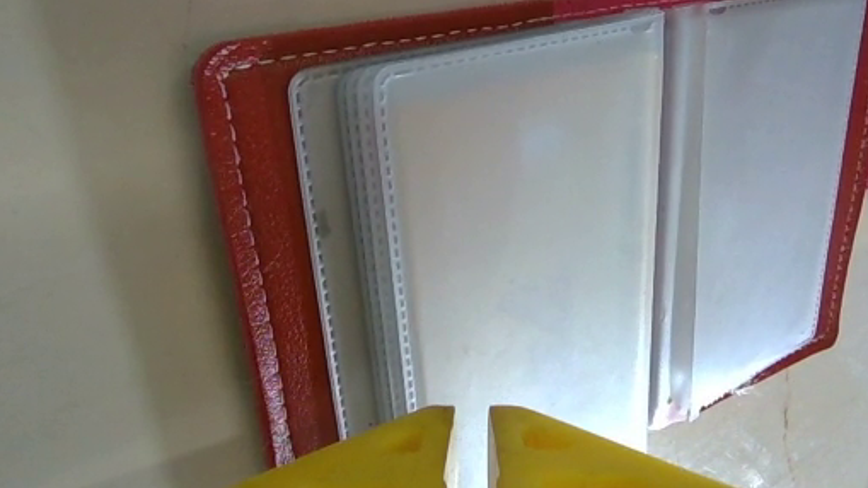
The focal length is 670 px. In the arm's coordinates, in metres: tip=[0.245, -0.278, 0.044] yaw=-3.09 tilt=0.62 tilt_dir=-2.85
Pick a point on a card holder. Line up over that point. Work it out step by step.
Card holder: at (258, 226)
Going straight down, the gripper lands at: (417, 388)
Error right in the image ≈ -0.019 m
Error up in the image ≈ 0.030 m
Image right, in the arm's axes = (cos(yaw), sin(yaw)) = (cos(-3.09), sin(-3.09)) = (-0.999, -0.052)
Image up, in the arm's axes = (-sin(yaw), cos(yaw)) = (0.052, -0.999)
Move = error right × image right + error up × image up = -0.019 × (-0.999, -0.052) + 0.030 × (0.052, -0.999) = (0.021, -0.029) m
Target = tip + move = (0.245, -0.278) + (0.021, -0.029) = (0.266, -0.307) m
Length of the move = √(0.021² + (-0.029)²) = 0.036 m
Lined up already (within 0.02 m)? 0.036 ≥ 0.02, so no
